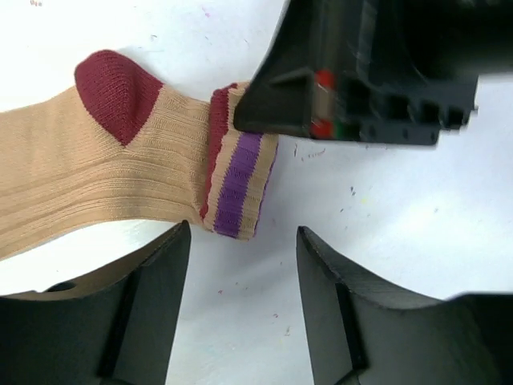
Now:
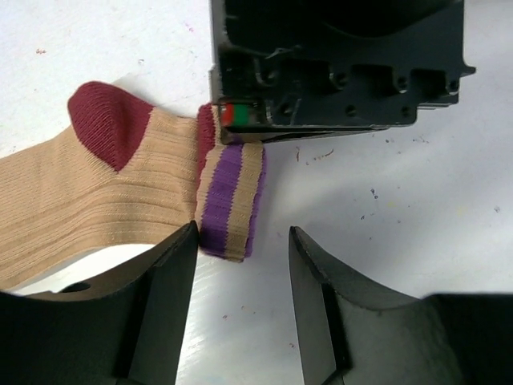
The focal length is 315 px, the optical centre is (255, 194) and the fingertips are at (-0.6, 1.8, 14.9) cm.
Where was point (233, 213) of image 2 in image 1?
[247, 197]
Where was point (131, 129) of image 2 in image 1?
[139, 104]
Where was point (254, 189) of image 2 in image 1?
[266, 177]
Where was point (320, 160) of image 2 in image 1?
[313, 157]
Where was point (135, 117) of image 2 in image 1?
[145, 92]
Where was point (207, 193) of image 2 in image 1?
[224, 178]
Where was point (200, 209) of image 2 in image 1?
[216, 192]
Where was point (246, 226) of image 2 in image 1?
[257, 210]
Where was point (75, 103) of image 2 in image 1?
[87, 70]
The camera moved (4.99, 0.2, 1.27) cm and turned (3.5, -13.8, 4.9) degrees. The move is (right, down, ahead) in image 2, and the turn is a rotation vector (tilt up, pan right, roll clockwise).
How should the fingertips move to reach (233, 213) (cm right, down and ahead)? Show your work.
Same point in image 1: (247, 197)
Lens distortion: small
Without the rotation = (247, 197) rotated by (-3.5, 13.8, -4.9) degrees = (325, 214)
Parallax in x = 325 − 233 = 92 px
Pixels from centre = 325 − 255 = 70 px
Depth = (focal length × move right − pixels from centre × move ahead) / parallax = (315 × 4.99 − 70 × 1.27) / 92 = (1571.85 − 88.9) / 92 = 1482.95 / 92 = 16.1 cm
Right of the camera = (x − centre x) × depth / focal length = (233 − 255) × 16.1 / 315 = -1.1 cm
Down from the camera = (y − centre y) × depth / focal length = (213 − 194) × 16.1 / 315 = 1.0 cm
Offset = (right, down, depth) − fingertips = (-1.1, 1.0, 16.1) − (-0.6, 1.8, 14.9) = (-0.5, -0.8, 1.2) cm
Between the fingers? maybe
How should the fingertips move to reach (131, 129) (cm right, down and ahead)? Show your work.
Same point in image 1: (139, 104)
Lens distortion: small
Without the rotation = (139, 104) rotated by (-3.5, 13.8, -4.9) degrees = (215, 135)
Parallax in x = 215 − 131 = 84 px
Pixels from centre = 215 − 255 = -40 px
Depth = (focal length × move right − pixels from centre × move ahead) / parallax = (315 × 4.99 − (-40) × 1.27) / 84 = (1571.85 − (-50.8)) / 84 = 1622.65 / 84 = 19.3 cm
Right of the camera = (x − centre x) × depth / focal length = (131 − 255) × 19.3 / 315 = -7.6 cm
Down from the camera = (y − centre y) × depth / focal length = (129 − 194) × 19.3 / 315 = -4.0 cm
Offset = (right, down, depth) − fingertips = (-7.6, -4.0, 19.3) − (-0.6, 1.8, 14.9) = (-7.0, -5.8, 4.4) cm
Between the fingers? no
